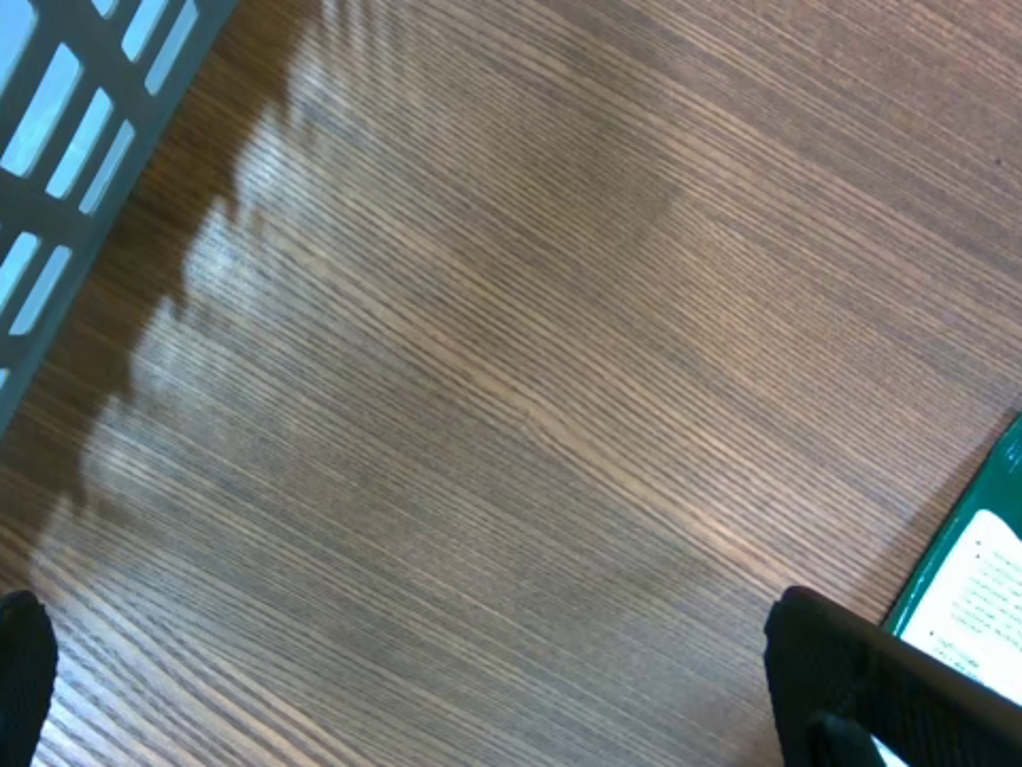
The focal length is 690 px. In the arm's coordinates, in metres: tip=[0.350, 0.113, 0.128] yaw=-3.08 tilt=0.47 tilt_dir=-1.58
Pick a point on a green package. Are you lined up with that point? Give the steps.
Green package: pixel (993, 610)
Where the gripper would land: (399, 489)
Gap right in the image ≈ 0.205 m
Gap up in the image ≈ -0.040 m
Image right, in the arm's axes = (cos(yaw), sin(yaw)) = (cos(-3.08), sin(-3.08)) = (-0.998, -0.062)
Image up, in the arm's axes = (-sin(yaw), cos(yaw)) = (0.062, -0.998)
Move = gap right · image right + gap up · image up = 0.205 · (-0.998, -0.062) + (-0.040) · (0.062, -0.998) = (-0.207, 0.027) m
New position = tip + move = (0.350, 0.113) + (-0.207, 0.027) = (0.143, 0.140) m
Length of the move = √((-0.207)² + 0.027²) = 0.209 m
Lined up (within 0.02 m)? 0.209 ≥ 0.02, so no
